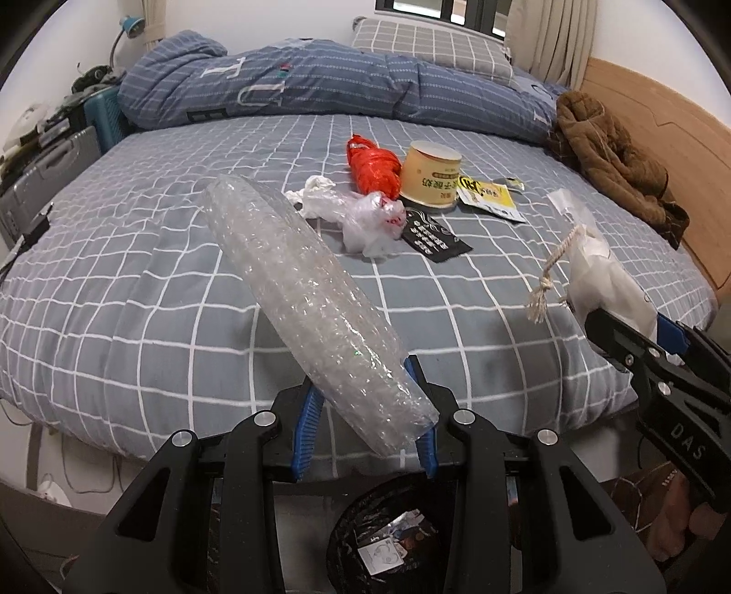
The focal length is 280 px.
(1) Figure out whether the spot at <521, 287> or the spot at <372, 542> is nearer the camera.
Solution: the spot at <521, 287>
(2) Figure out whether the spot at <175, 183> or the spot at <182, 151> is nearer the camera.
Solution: the spot at <175, 183>
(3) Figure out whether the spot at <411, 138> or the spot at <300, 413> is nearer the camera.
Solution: the spot at <300, 413>
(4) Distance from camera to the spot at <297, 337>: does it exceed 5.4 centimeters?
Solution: yes
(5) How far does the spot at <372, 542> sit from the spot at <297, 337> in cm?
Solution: approximately 57.7 centimeters
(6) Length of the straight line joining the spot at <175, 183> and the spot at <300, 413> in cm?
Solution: approximately 44.3 centimeters
